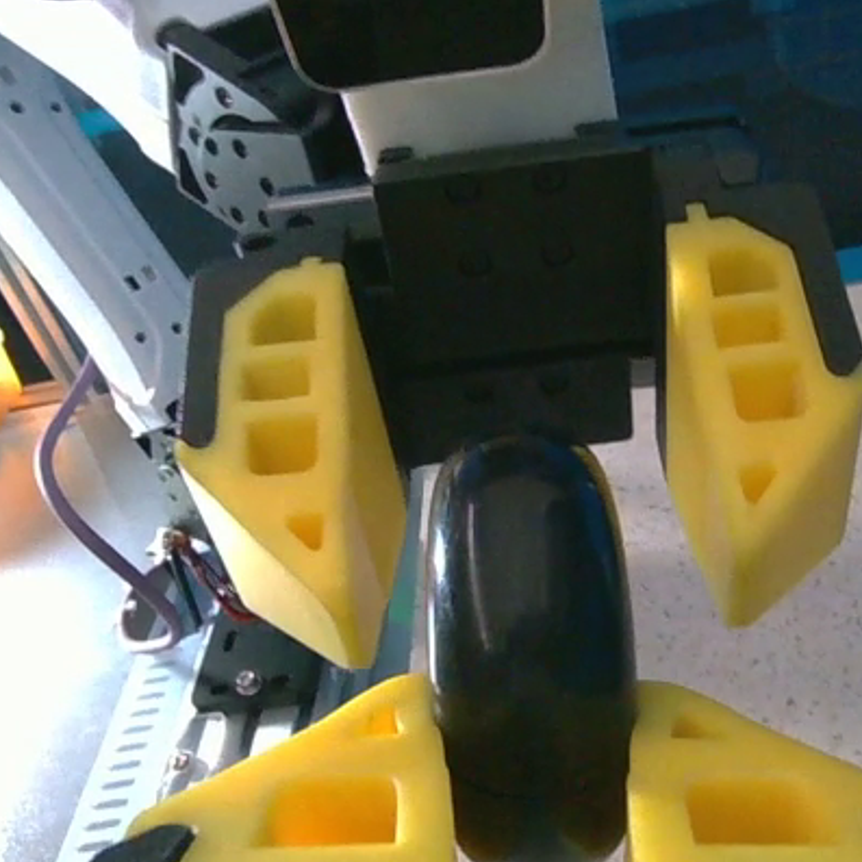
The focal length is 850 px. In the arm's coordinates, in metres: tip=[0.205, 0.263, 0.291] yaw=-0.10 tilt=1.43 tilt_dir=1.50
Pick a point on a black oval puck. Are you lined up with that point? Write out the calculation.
Black oval puck: pixel (524, 626)
Spot straight below the gripper: (543, 732)
Gap right in the picture: about 0.003 m
Gap up in the picture: about -0.006 m (measured parallel to the ground, though from here the point appears above the landing spot)
Picture right, in the arm's axes = (cos(yaw), sin(yaw)) = (cos(-0.10), sin(-0.10)) = (0.995, -0.100)
Picture up, in the arm's axes = (-sin(yaw), cos(yaw)) = (0.100, 0.995)
Move = gap right * picture right + gap up * picture up = 0.003 * (0.995, -0.100) + (-0.006) * (0.100, 0.995) = (0.002, -0.006) m
Goal = tip + move = (0.205, 0.263) + (0.002, -0.006) = (0.207, 0.257) m
Distance to move = sqrt(0.002^2 + (-0.006)^2) = 0.006 m
Lined up (within 0.02 m)? 0.006 < 0.02, so yes
